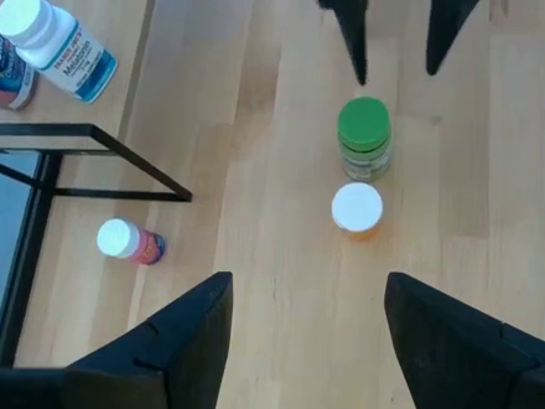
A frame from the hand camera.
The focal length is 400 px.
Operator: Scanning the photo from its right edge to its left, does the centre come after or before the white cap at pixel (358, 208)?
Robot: After.
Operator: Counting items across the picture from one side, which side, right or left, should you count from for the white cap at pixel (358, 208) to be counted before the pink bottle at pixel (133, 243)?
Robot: Right.
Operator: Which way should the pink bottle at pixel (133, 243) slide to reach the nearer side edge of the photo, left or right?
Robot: Left.
